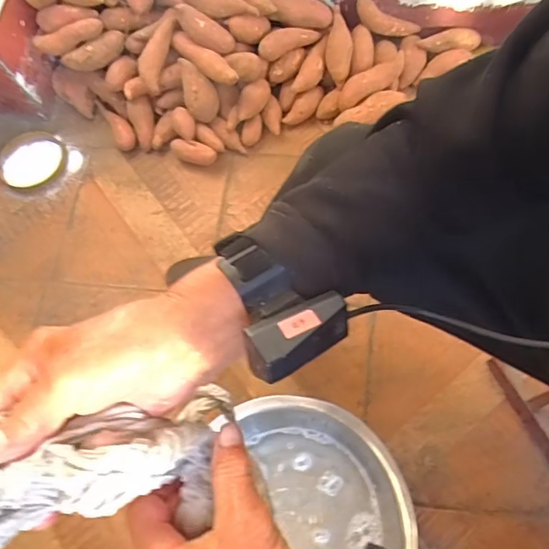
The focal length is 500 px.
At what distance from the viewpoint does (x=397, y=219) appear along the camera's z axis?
34.4 centimetres

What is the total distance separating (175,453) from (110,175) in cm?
84.0

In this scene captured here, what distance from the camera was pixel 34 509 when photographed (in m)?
0.307

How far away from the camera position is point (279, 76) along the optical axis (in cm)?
101.3

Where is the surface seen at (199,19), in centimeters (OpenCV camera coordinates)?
(-14.0, -48.6, 93.5)

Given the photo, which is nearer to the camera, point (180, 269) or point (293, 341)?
point (293, 341)

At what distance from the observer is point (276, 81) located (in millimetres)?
1018

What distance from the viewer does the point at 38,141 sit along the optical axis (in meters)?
1.083

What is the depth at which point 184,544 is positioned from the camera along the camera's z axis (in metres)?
0.322

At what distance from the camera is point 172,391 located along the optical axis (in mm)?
331

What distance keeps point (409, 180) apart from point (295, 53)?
781 millimetres

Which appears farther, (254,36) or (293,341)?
(254,36)

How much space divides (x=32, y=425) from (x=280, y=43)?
0.863 meters

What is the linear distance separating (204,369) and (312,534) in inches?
21.44

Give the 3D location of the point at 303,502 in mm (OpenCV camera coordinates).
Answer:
(48, 339, 784)

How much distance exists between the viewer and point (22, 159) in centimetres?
107.3

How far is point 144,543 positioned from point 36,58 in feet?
3.297

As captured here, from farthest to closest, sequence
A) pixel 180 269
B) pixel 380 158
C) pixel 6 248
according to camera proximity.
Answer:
pixel 6 248, pixel 180 269, pixel 380 158

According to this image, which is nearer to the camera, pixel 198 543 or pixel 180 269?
pixel 198 543

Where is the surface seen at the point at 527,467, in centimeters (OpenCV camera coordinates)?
(40.1, 30.2, 77.5)

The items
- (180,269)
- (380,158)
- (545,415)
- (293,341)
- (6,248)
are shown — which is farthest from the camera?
(6,248)

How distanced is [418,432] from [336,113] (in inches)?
24.31

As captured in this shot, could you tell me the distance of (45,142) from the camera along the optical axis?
108.2cm
